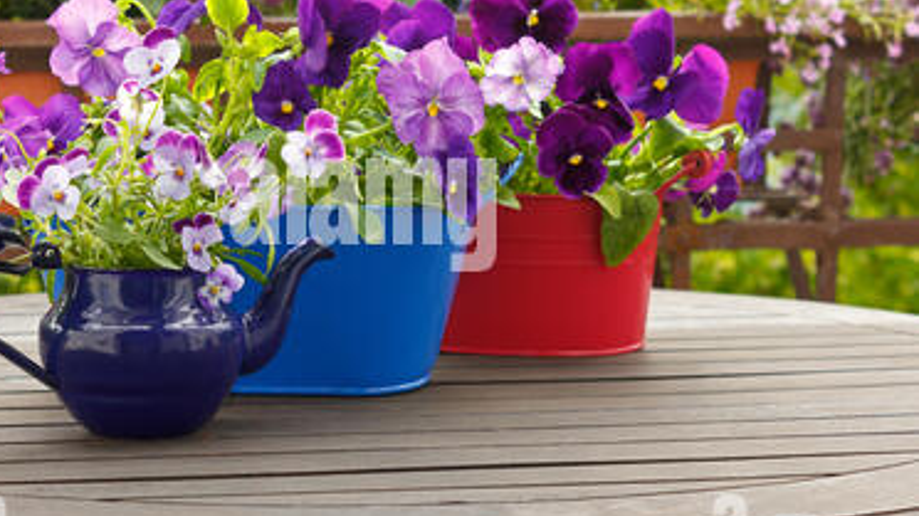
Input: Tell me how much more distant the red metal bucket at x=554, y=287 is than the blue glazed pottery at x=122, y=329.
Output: Approximately 0.9 feet
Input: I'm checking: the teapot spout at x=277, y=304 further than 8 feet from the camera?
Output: No
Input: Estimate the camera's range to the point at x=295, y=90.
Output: Approximately 3.8 feet
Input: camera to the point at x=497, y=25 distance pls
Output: Approximately 4.2 feet
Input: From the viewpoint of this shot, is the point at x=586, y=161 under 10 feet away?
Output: Yes
